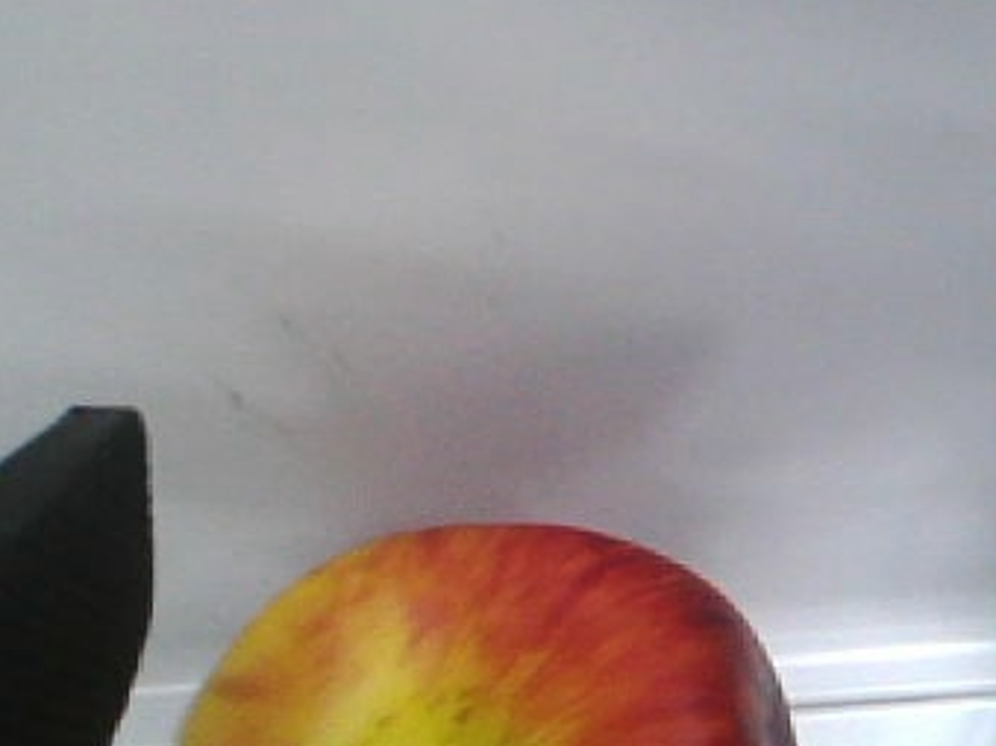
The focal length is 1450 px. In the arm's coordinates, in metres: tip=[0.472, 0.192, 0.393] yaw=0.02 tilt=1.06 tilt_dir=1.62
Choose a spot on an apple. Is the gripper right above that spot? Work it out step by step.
Apple: pixel (474, 715)
Going straight down, the gripper lands at: (621, 694)
Error right in the image ≈ -0.016 m
Error up in the image ≈ -0.002 m
Image right, in the arm's axes = (cos(yaw), sin(yaw)) = (cos(0.02), sin(0.02)) = (1.000, 0.020)
Image up, in the arm's axes = (-sin(yaw), cos(yaw)) = (-0.020, 1.000)
Move = error right × image right + error up × image up = -0.016 × (1.000, 0.020) + (-0.002) × (-0.020, 1.000) = (-0.016, -0.002) m
New position = tip + move = (0.472, 0.192) + (-0.016, -0.002) = (0.456, 0.190) m
Distance to move = √((-0.016)² + (-0.002)²) = 0.016 m
Lined up (within 0.02 m)? 0.016 < 0.02, so yes
